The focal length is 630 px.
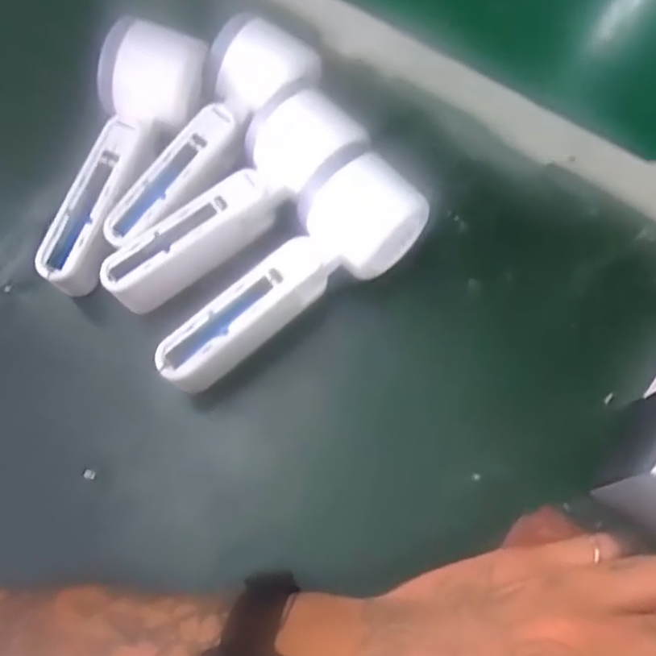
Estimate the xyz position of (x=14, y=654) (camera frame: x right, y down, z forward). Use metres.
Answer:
(-0.121, 0.126, 0.243)

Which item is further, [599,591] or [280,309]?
[280,309]

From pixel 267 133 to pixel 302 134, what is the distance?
0.021 metres

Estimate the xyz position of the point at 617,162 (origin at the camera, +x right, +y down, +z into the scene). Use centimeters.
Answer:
(18.2, -10.4, 39.7)

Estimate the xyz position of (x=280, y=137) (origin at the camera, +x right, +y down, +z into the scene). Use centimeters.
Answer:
(-2.7, -10.6, 35.2)

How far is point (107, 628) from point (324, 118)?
10.48 inches

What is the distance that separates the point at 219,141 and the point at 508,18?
0.628 meters

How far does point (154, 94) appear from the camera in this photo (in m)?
0.357

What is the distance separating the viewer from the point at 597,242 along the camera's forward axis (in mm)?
369

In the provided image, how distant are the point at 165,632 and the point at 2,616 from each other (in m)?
0.069

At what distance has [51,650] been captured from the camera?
0.243 metres

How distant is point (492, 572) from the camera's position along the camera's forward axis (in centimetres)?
25.2

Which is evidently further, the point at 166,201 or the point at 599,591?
the point at 166,201

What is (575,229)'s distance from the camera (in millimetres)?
369

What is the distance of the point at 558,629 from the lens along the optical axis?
221 millimetres

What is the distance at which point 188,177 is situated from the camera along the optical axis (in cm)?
35.1

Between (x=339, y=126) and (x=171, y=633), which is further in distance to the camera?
(x=339, y=126)

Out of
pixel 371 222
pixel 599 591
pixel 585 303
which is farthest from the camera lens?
pixel 585 303

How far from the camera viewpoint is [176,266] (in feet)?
1.145

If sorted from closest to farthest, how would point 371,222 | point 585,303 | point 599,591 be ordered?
point 599,591 → point 371,222 → point 585,303

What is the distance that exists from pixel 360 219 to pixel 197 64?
13.3 cm

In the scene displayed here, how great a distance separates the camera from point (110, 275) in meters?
0.334

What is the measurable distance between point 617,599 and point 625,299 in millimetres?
191
